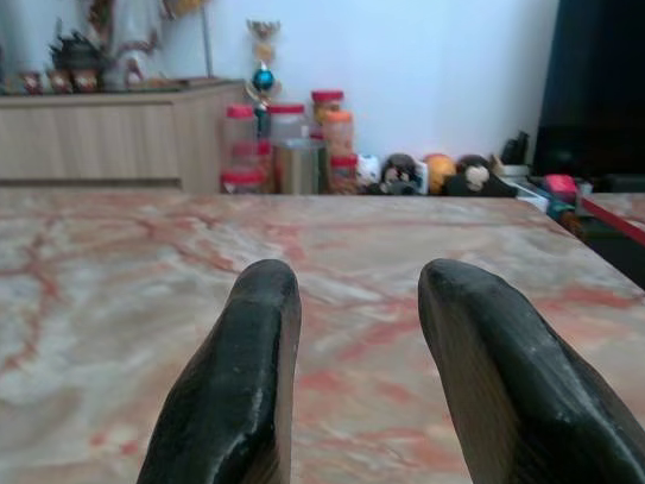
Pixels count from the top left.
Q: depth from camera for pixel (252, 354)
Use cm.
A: About 6.4 cm.
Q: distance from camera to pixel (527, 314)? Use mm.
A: Somewhere near 72 mm.
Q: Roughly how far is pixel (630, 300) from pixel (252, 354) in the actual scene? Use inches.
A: I get 19.3 in.
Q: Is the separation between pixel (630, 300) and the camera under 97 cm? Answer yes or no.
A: yes
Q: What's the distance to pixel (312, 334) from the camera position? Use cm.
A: That's 39.7 cm.
